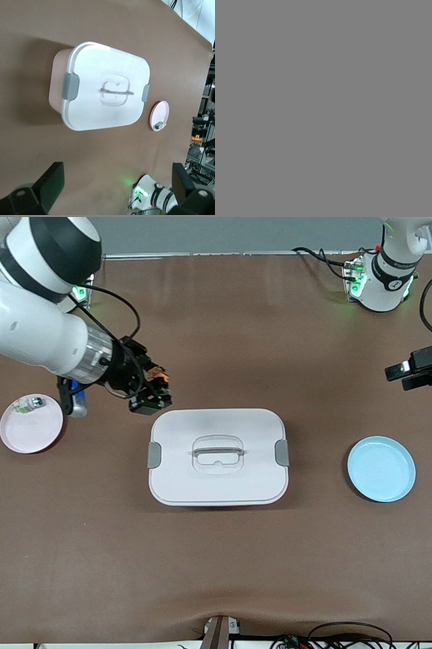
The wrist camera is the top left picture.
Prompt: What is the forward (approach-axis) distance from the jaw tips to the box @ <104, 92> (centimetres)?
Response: 37.3

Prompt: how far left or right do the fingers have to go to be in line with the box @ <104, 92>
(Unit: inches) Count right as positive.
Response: -2.5

